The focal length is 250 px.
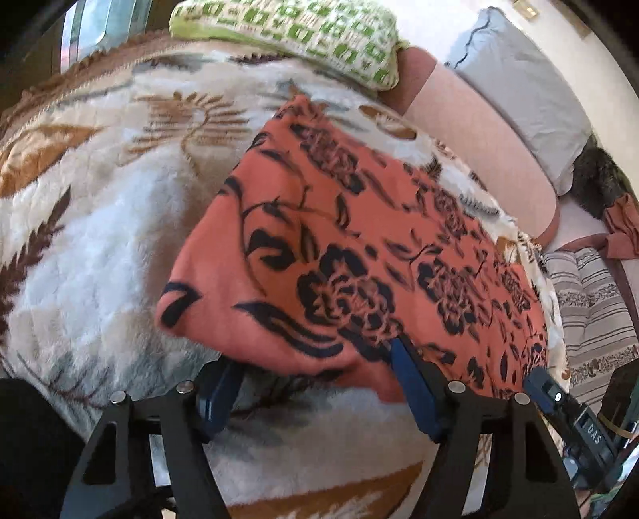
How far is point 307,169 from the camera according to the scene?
0.493ft

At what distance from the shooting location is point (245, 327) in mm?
86

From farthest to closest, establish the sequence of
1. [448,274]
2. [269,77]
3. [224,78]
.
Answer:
[269,77]
[224,78]
[448,274]

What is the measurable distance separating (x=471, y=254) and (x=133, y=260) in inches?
12.41

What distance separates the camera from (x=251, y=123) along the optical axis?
20.7cm

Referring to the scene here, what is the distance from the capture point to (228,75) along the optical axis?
0.246m

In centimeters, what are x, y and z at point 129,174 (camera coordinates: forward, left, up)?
(10.8, 11.7, 6.2)

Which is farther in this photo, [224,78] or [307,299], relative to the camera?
[224,78]

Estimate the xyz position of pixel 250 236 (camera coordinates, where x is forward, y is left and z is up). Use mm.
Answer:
(99, 29, 16)

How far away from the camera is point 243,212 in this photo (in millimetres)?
102

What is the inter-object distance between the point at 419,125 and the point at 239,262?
62.9 centimetres

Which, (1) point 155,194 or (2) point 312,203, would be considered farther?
(2) point 312,203

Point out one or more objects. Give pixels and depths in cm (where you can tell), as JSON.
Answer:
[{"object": "striped cloth", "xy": [590, 311]}, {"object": "green-and-white patterned cushion", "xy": [295, 36]}, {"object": "leaf-patterned blanket", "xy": [100, 248]}, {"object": "grey pillow", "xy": [523, 88]}, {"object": "pink bolster", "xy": [479, 151], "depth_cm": 49.8}]

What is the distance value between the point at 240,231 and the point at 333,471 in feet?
0.455

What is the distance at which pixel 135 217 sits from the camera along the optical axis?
0.098m

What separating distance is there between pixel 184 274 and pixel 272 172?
76mm

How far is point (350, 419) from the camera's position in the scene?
12.6 cm

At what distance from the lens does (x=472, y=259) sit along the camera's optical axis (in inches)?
9.74
